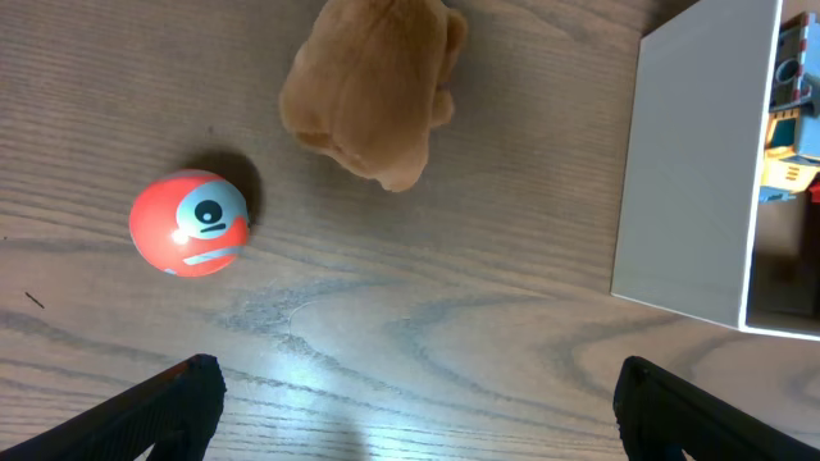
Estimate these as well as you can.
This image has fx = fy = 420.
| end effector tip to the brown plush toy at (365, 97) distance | 14.5 centimetres |
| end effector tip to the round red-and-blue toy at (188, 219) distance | 16.3 centimetres |
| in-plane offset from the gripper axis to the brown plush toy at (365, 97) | left: 2.3 centimetres, then up: 4.2 centimetres |
